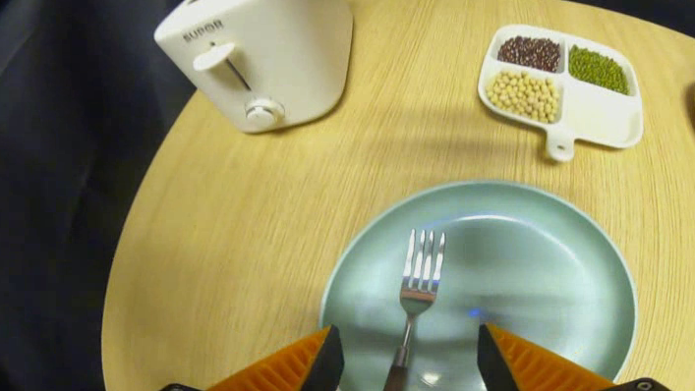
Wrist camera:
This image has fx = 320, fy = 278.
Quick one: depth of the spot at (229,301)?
26.4 centimeters.
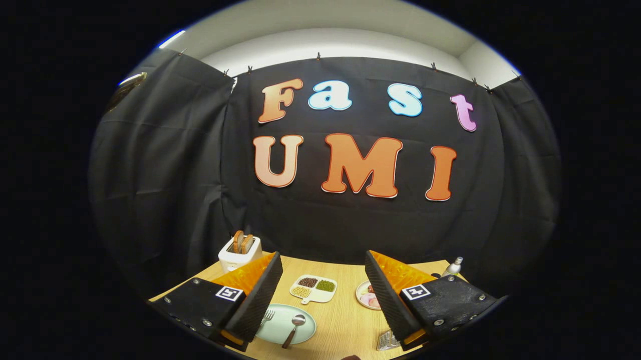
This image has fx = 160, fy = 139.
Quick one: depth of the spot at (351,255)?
83.9 centimeters.
